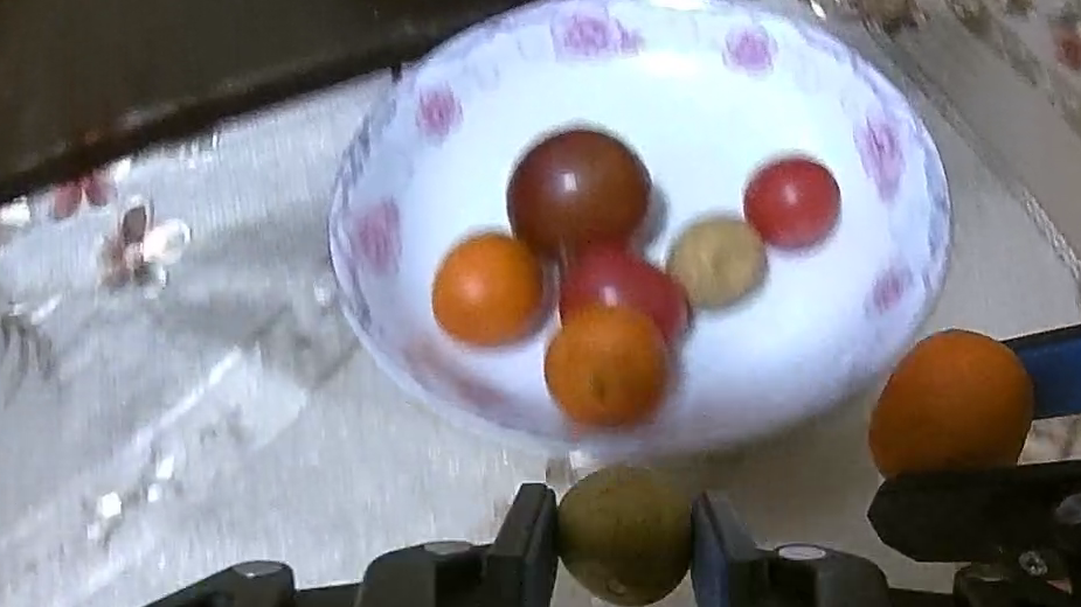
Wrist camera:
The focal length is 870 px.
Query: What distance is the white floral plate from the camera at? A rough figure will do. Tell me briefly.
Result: 30 centimeters or so.
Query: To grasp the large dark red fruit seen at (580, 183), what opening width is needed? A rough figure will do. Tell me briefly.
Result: That'd be about 4 centimeters.
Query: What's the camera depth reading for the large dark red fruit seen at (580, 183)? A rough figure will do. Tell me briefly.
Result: It's 24 centimeters away.
